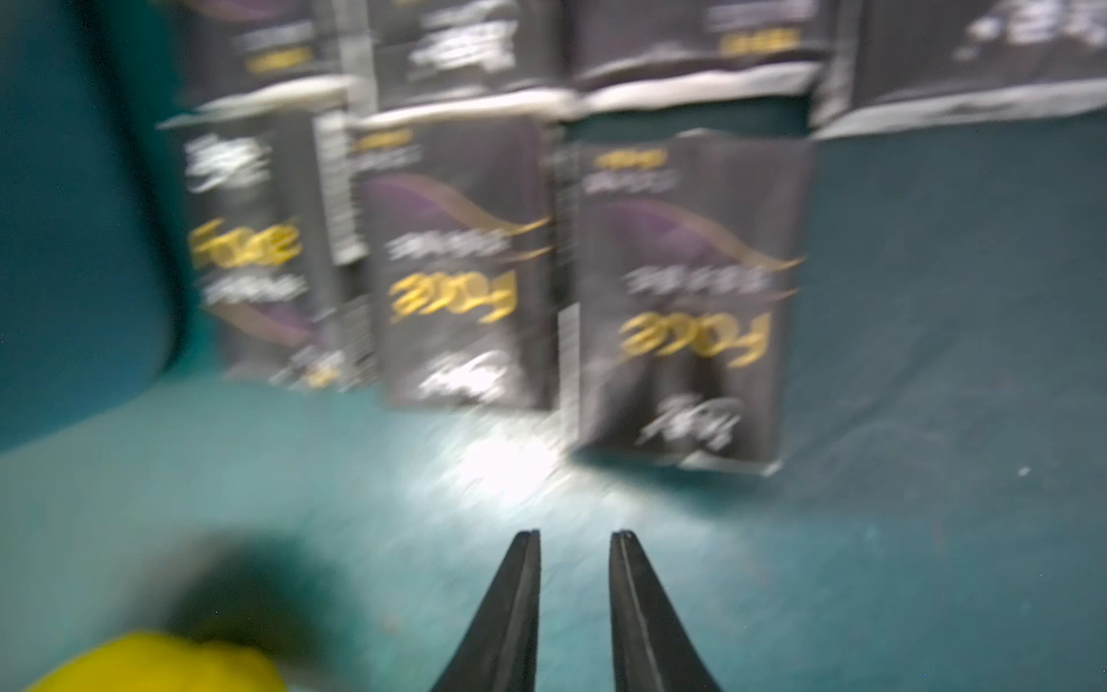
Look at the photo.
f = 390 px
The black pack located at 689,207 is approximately 4 centimeters in width.
